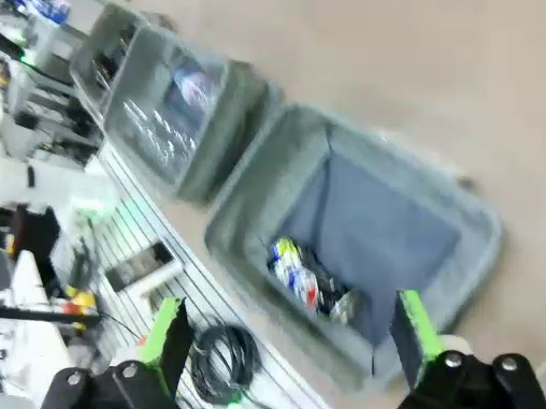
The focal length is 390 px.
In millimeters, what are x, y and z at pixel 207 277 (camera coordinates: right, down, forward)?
(-130, 146, 760)

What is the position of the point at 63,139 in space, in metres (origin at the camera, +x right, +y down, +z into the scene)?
(-1.420, -0.433, 2.341)

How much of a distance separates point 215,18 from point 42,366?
3.287 ft

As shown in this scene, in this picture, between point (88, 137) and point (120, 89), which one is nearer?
point (120, 89)

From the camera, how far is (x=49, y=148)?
233.8cm

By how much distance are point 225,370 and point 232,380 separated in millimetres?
43

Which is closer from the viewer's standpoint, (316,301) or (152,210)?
(316,301)

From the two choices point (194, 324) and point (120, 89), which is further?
point (194, 324)

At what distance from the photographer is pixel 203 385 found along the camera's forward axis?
2.232 feet

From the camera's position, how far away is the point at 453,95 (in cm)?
40.7

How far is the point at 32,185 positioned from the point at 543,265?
3.404ft

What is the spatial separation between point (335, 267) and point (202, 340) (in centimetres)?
38.1

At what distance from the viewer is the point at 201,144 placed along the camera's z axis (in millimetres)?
501

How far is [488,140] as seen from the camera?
37.5 centimetres

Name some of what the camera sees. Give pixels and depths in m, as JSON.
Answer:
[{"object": "crushed can", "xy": [304, 279], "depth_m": 0.423}]

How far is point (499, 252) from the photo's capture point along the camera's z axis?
1.147ft

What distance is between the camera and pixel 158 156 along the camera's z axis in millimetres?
676

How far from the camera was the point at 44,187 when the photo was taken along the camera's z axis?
89.3cm
